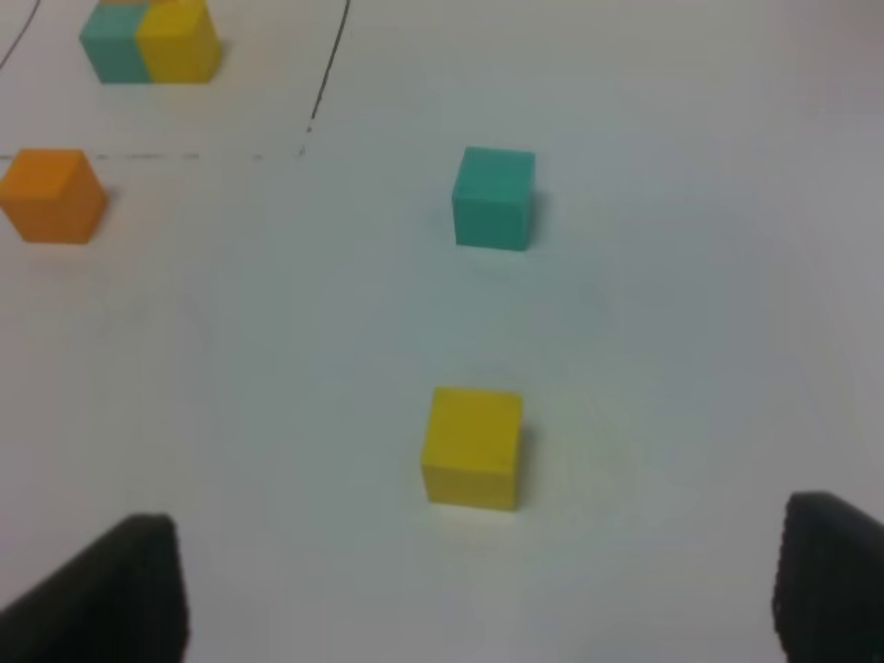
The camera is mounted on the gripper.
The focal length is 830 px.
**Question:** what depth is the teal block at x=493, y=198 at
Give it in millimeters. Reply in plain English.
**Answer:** The teal block at x=493, y=198 lies at roughly 406 millimeters from the camera.

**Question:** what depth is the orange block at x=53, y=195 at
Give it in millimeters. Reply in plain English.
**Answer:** The orange block at x=53, y=195 lies at roughly 434 millimeters from the camera.

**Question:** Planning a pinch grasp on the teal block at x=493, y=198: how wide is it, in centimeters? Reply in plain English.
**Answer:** The teal block at x=493, y=198 is roughly 3.9 centimeters across.

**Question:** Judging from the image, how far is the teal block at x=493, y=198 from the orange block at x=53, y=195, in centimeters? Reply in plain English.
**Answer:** The straight-line distance between the teal block at x=493, y=198 and the orange block at x=53, y=195 is 22.8 centimeters.

